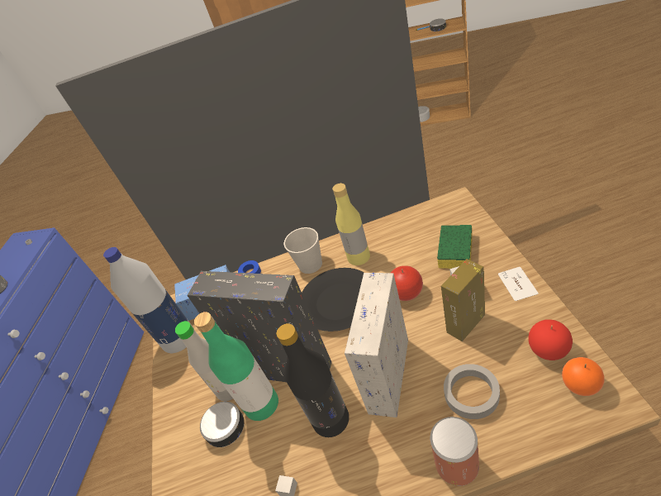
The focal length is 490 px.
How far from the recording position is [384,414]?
37.07 inches

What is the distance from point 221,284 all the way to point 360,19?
0.864 meters

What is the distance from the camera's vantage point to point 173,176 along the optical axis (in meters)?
1.483

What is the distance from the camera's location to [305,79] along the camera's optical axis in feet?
4.583

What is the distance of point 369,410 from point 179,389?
1.467ft

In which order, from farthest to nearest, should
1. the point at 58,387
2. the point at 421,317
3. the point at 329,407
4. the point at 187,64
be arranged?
the point at 58,387, the point at 187,64, the point at 421,317, the point at 329,407

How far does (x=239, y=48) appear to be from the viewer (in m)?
1.295

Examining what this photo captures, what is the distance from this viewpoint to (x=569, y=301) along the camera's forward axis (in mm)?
1882

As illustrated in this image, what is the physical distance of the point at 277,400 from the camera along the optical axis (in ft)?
3.341

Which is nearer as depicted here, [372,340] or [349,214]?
[372,340]

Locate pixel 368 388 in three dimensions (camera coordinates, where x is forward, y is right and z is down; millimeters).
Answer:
(878, 68, 251)

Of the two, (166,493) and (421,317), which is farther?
(421,317)

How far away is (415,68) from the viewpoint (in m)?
2.740

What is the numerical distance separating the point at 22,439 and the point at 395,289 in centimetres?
142.0

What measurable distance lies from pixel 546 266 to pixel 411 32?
1.477m

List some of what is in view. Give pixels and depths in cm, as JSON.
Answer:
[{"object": "box", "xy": [258, 313], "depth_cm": 87.3}, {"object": "sponge", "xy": [454, 245], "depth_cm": 116.4}, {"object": "can", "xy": [455, 450], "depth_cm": 76.5}, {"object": "cup", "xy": [301, 243], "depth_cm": 127.7}]

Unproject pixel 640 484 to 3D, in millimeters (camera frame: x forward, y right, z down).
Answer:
(1410, 895, 680)

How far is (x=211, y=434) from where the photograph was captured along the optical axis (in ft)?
3.179
